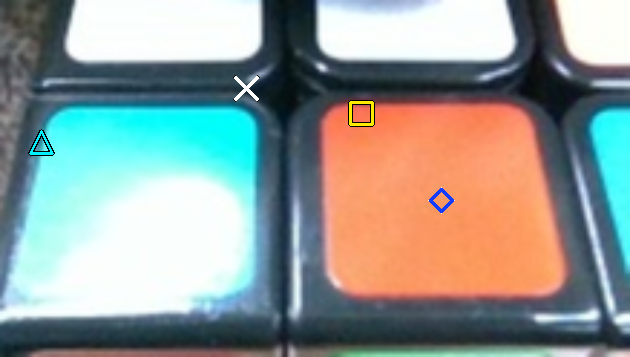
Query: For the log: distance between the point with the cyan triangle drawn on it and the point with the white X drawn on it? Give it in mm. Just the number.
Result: 18
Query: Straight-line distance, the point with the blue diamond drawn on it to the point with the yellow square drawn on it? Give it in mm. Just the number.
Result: 10
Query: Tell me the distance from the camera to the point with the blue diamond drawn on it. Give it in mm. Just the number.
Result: 62
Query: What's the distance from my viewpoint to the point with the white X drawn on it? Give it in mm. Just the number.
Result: 68
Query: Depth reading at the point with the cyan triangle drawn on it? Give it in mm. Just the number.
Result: 64
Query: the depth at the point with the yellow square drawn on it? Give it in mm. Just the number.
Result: 67
